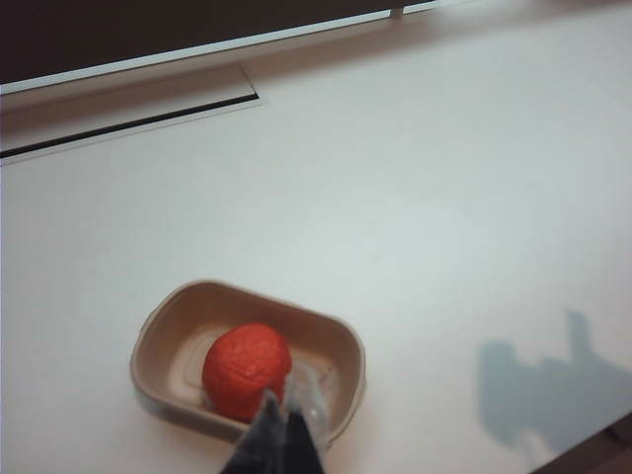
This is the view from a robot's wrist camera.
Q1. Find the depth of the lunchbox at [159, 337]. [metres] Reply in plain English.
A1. In camera coordinates, the lunchbox at [159, 337] has a depth of 0.40m.

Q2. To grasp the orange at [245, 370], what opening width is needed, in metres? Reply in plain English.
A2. The orange at [245, 370] has a width of 0.07m.

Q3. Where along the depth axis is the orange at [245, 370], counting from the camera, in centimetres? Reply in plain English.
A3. The distance from the camera to the orange at [245, 370] is 34cm.

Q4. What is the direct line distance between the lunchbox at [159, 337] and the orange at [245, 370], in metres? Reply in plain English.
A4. As the crow flies, the lunchbox at [159, 337] to the orange at [245, 370] is 0.10m.

